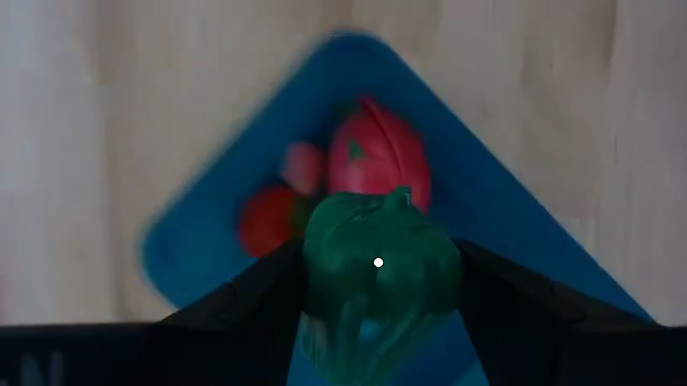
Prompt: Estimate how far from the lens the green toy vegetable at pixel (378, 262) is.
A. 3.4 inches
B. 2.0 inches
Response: A.

